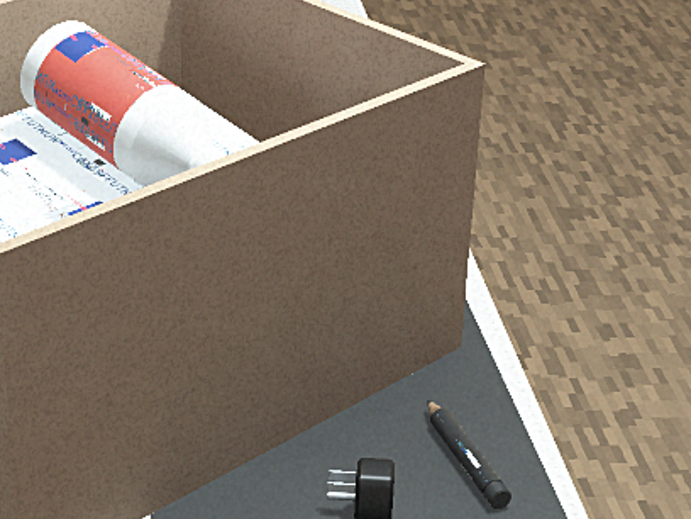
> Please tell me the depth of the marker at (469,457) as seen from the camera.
I'd say 1.20 m.
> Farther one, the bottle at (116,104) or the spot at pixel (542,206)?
That would be the spot at pixel (542,206).
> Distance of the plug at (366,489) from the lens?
It's 1.14 m away.
